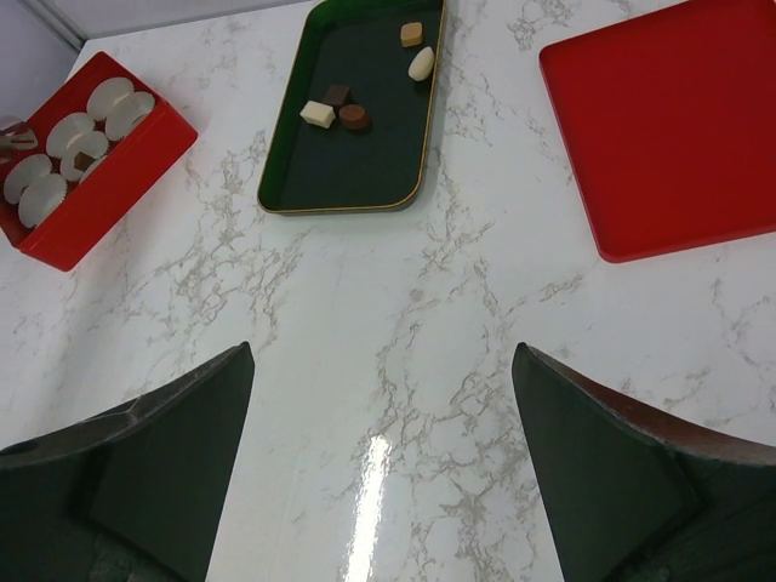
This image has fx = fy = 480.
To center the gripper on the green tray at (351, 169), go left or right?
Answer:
left
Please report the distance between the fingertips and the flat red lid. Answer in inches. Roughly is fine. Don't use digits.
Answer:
sixteen inches
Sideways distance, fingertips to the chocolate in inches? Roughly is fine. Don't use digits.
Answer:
one inch to the left
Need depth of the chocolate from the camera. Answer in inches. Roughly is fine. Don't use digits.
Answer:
twenty inches
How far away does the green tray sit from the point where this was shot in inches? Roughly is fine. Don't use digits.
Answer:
twenty inches
